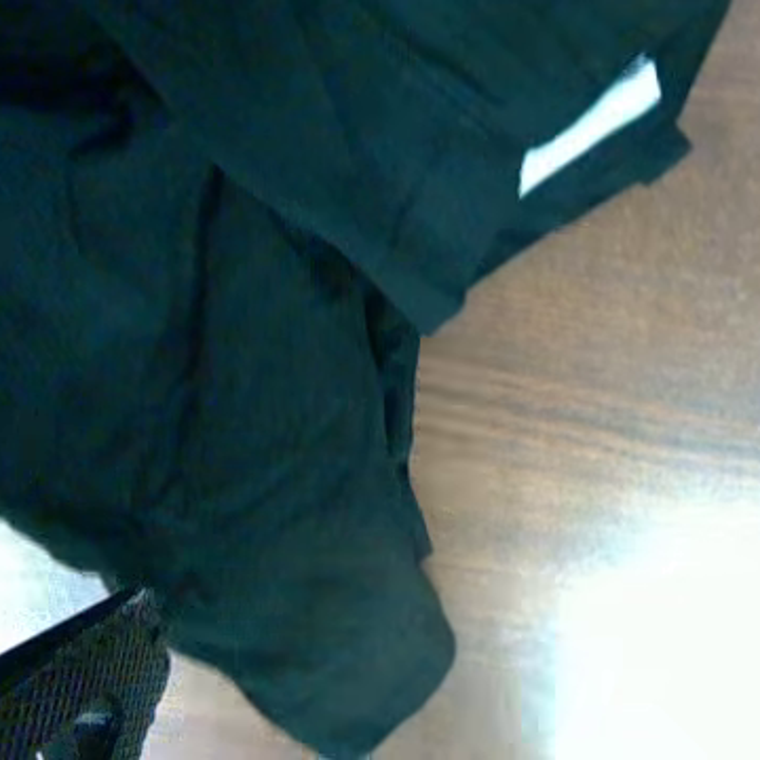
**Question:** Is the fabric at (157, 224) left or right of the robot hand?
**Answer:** The fabric at (157, 224)? left.

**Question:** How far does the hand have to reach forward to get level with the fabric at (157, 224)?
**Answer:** 21.6cm more.

